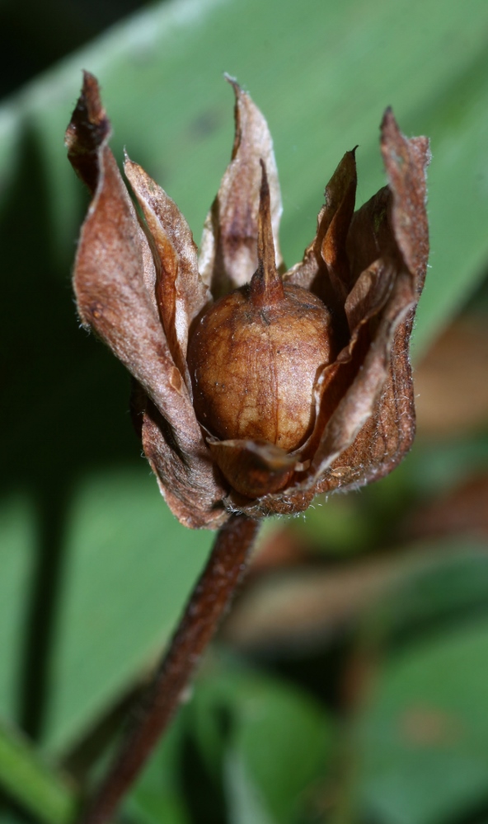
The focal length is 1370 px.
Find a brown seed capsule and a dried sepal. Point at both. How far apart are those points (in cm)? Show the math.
Brown seed capsule: at (260, 354), depth ≈ 4.7 cm
Dried sepal: at (133, 306), depth ≈ 4.6 cm
Gap across the image ≈ 0.5 cm
Depth gap = 4.7 - 4.6 = 0.1 cm
Distance = sqrt(gap across the image^2 + depth gap^2) = sqrt(0.5^2 + 0.1^2) = 0.5 cm
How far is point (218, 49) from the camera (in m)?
0.070
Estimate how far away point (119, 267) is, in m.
0.046
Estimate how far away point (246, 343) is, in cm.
4.7
